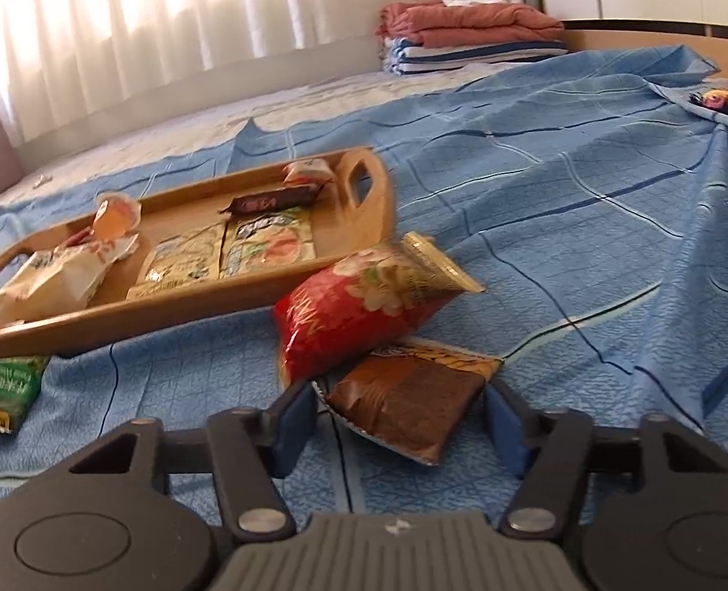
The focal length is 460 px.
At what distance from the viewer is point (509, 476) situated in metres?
0.127

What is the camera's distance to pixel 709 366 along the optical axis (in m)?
0.134

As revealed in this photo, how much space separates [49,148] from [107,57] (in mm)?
440

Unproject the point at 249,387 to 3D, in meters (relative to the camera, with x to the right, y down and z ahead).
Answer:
(-0.049, 0.039, 0.192)

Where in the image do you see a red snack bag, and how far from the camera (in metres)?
(361, 308), 0.178 metres

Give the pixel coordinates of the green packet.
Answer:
(4, 384)

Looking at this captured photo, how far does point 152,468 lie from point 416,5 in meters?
1.710

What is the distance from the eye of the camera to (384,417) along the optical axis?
0.138 meters

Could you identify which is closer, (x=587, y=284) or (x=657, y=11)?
(x=587, y=284)

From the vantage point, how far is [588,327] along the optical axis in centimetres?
17.9

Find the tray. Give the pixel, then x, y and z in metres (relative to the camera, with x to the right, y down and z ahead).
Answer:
[95, 329], at (-0.152, 0.020, 0.228)

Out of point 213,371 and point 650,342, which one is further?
point 213,371

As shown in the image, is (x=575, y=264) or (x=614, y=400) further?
(x=575, y=264)

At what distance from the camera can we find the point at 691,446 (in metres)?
0.067

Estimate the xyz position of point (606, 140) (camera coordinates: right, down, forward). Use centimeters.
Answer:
(21.5, -13.8, 35.6)

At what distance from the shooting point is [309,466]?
0.480 ft

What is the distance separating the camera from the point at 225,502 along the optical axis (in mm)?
63

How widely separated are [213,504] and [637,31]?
1340mm

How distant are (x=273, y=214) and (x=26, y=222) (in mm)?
547

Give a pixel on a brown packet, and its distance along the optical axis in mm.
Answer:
(405, 402), 138 mm

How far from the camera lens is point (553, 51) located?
4.030 feet
